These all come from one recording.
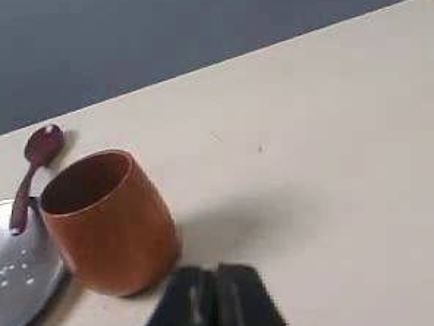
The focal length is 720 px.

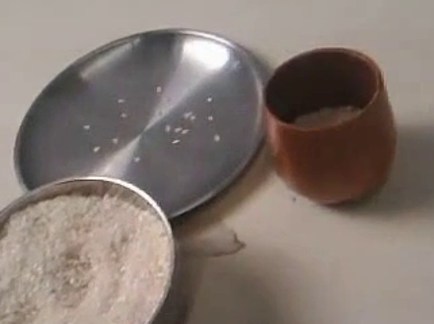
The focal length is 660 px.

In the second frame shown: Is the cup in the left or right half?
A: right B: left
A
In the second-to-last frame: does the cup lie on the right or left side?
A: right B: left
B
